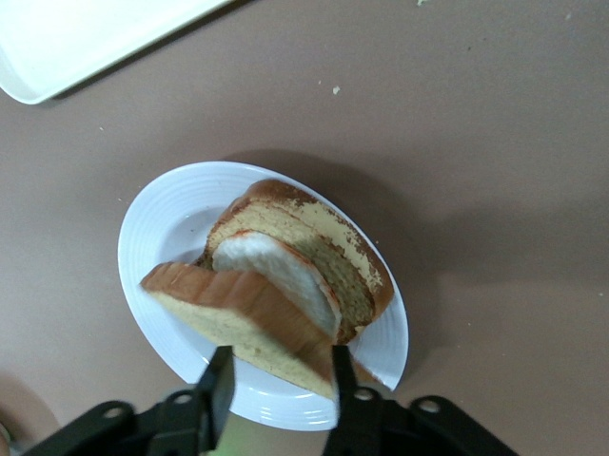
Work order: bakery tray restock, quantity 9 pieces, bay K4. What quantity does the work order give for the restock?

The work order gives a quantity of 9 pieces.

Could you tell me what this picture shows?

A black two-fingered gripper reaches toward a white plate holding slices of bread or cake on a brownish-grey surface, with the corner of a white tray nearby.

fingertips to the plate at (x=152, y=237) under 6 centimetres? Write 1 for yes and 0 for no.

0

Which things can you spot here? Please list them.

I can see slices of bread or cake on a round plate, part of a white tray, a few crumbs, and a black gripper.

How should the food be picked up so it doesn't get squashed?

Gently, with a light grip.

